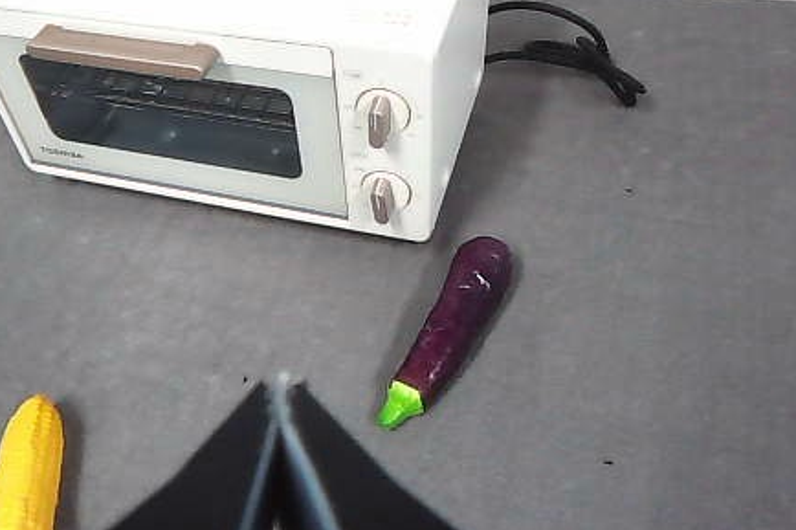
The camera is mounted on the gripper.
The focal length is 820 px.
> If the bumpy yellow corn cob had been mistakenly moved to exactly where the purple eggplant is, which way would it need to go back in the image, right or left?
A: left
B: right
A: left
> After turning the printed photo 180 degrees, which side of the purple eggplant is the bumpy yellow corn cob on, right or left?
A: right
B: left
A: right
